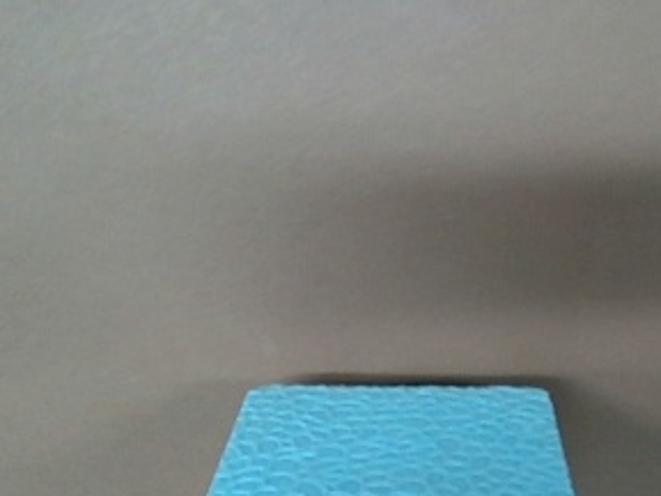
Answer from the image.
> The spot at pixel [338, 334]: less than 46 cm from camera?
yes
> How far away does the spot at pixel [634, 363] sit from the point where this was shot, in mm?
about 188 mm
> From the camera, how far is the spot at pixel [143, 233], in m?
about 0.202 m
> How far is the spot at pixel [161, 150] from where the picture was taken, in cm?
about 19.8 cm
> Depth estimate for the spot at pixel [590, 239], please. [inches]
about 7.3 in
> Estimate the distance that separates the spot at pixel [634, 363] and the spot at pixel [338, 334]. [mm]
about 66 mm
